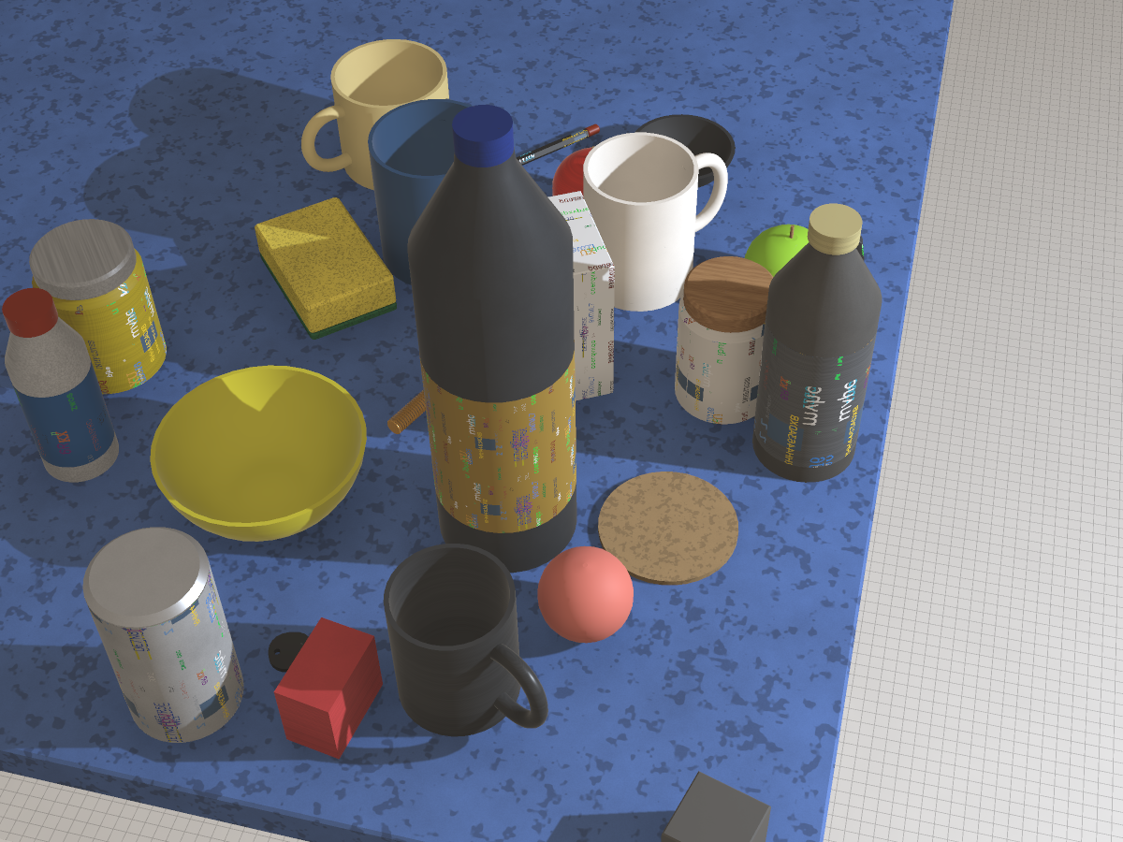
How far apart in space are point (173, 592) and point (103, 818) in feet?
3.155

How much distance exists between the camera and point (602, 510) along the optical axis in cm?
102.0

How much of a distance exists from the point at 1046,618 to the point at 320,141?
1.041m

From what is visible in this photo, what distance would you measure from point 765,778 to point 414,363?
39.2cm

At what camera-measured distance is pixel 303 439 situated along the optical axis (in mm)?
1056

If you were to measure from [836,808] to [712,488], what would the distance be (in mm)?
775

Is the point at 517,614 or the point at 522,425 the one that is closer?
the point at 522,425

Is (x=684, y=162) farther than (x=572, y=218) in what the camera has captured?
Yes

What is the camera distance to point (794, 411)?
3.255 ft

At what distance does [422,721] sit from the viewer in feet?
2.998

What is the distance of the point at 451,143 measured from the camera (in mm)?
1174

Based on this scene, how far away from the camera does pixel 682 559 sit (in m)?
0.992

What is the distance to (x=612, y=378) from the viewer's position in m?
1.082

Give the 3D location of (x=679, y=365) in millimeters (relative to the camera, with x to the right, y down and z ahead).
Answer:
(78, -37, 1055)

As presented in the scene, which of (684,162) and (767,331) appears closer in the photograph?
(767,331)

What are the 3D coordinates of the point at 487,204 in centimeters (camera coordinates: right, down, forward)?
(-3.7, -10.9, 80.4)

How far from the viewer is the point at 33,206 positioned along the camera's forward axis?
1.237m
